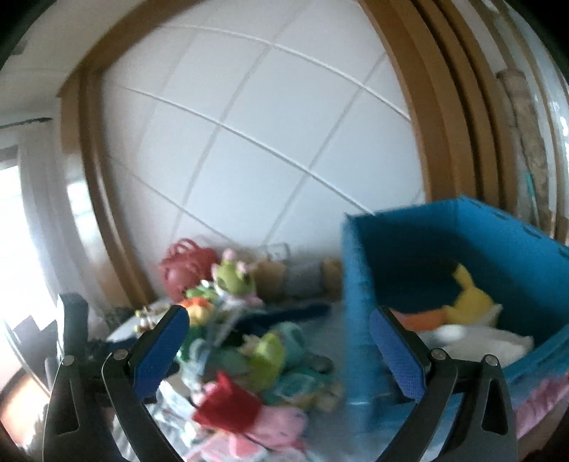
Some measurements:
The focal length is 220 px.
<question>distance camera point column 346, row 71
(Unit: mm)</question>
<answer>628 mm</answer>
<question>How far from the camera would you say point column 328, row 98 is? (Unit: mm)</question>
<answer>685 mm</answer>
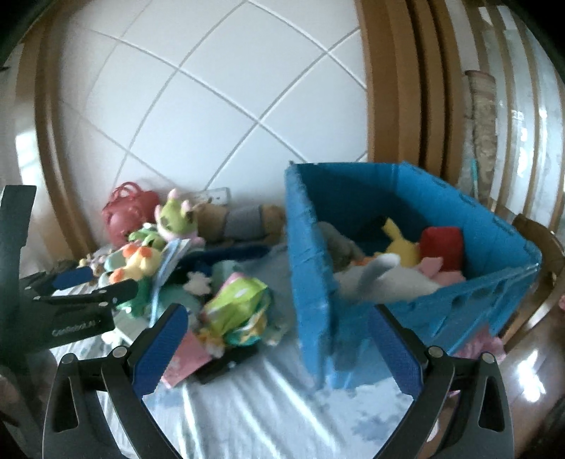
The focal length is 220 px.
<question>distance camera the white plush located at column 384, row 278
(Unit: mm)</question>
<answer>272 mm</answer>
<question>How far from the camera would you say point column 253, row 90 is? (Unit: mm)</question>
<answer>686 mm</answer>
